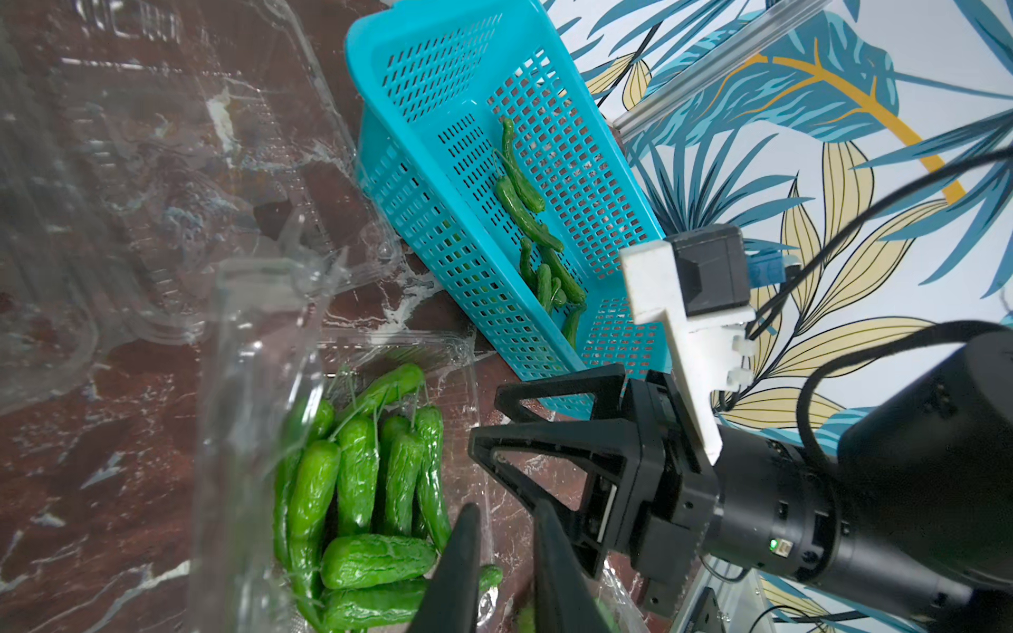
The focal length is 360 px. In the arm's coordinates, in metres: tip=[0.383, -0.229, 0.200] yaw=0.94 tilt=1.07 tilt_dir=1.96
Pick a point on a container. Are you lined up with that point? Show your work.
Container: at (272, 361)
Going straight down, the gripper lands at: (324, 490)
Gap right in the image ≈ -0.030 m
Gap up in the image ≈ 0.068 m
Image right, in the arm's axes = (cos(yaw), sin(yaw)) = (cos(0.94), sin(0.94)) = (0.590, 0.808)
Image up, in the arm's axes = (-sin(yaw), cos(yaw)) = (-0.808, 0.590)
Move = gap right × image right + gap up × image up = -0.030 × (0.590, 0.808) + 0.068 × (-0.808, 0.590) = (-0.073, 0.016) m
Target = tip + move = (0.383, -0.229) + (-0.073, 0.016) = (0.310, -0.213) m
Length of the move = √((-0.073)² + 0.016²) = 0.075 m
Lined up (within 0.02 m)? 0.075 ≥ 0.02, so no
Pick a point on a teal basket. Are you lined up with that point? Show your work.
Teal basket: at (455, 64)
Going straight down, the gripper lands at: (324, 490)
Gap right in the image ≈ 0.047 m
Gap up in the image ≈ 0.326 m
Image right, in the arm's axes = (cos(yaw), sin(yaw)) = (cos(0.94), sin(0.94)) = (0.590, 0.808)
Image up, in the arm's axes = (-sin(yaw), cos(yaw)) = (-0.808, 0.590)
Move = gap right × image right + gap up × image up = 0.047 × (0.590, 0.808) + 0.326 × (-0.808, 0.590) = (-0.236, 0.230) m
Target = tip + move = (0.383, -0.229) + (-0.236, 0.230) = (0.147, 0.001) m
Length of the move = √((-0.236)² + 0.230²) = 0.330 m
Lined up (within 0.02 m)? 0.330 ≥ 0.02, so no
